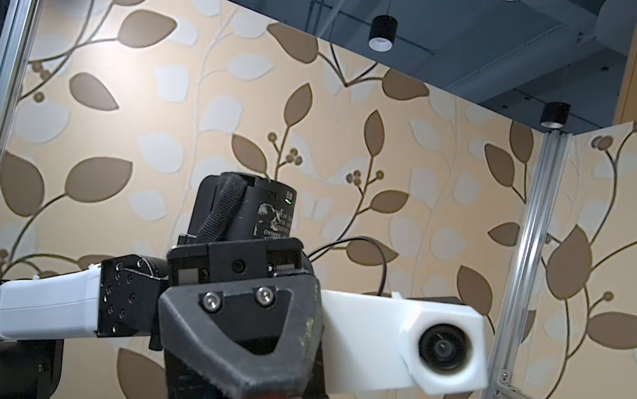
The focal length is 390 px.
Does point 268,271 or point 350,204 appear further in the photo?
point 350,204

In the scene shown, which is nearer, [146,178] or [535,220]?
[146,178]

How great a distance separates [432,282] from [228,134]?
0.498 metres

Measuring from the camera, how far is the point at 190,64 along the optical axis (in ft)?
2.343

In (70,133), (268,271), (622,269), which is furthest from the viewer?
(622,269)

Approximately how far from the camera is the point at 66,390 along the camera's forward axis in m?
0.609

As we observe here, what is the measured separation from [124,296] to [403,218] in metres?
0.650

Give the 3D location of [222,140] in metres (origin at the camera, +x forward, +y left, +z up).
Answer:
(0.721, 0.182, 0.100)

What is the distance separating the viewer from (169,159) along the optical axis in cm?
68.8

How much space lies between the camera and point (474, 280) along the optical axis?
864 millimetres

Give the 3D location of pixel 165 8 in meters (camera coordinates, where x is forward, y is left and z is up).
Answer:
(0.707, 0.279, 0.318)

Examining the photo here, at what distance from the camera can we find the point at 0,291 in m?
0.305

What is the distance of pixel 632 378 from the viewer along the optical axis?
2.127 ft

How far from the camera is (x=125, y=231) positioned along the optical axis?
2.144ft

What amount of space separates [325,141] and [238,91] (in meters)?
0.188

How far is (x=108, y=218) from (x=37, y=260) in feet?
0.445

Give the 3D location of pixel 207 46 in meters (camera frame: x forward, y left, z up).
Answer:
(0.726, 0.208, 0.260)

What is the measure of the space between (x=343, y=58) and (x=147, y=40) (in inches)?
14.56

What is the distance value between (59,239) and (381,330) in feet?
2.108

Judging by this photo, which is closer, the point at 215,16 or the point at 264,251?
the point at 264,251

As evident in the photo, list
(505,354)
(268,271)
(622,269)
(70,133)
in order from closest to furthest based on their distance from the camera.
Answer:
(268,271)
(70,133)
(622,269)
(505,354)

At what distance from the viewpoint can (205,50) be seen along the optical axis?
0.725 metres

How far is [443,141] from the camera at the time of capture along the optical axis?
0.866 m
